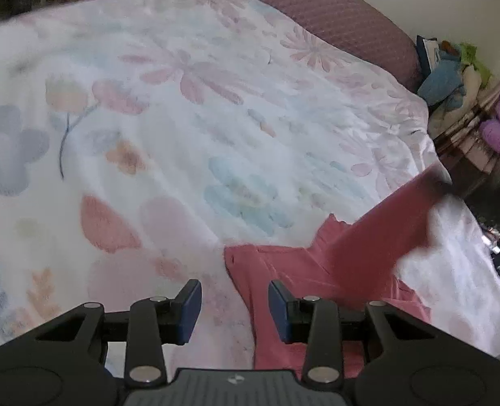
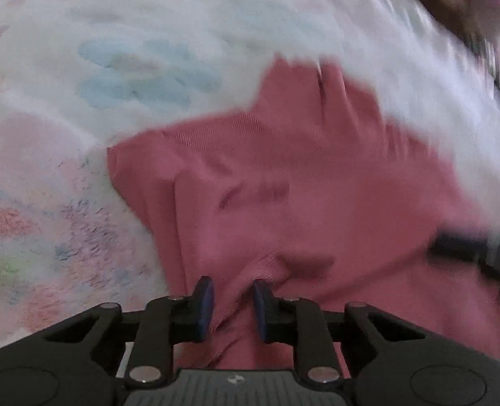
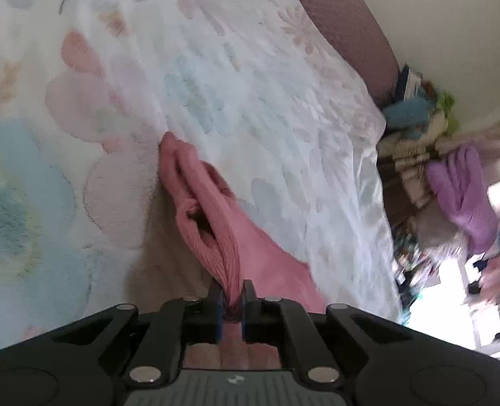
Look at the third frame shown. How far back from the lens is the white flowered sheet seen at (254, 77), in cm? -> 75.0
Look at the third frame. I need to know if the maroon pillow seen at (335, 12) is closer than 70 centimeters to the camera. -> Nope
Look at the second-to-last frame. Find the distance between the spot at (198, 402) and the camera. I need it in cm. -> 5.2
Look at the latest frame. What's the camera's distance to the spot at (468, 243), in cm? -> 167.4
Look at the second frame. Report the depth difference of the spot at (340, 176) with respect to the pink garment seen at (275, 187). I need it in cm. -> 3.9
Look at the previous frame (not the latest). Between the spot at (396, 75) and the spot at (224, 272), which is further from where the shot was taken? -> spot at (396, 75)
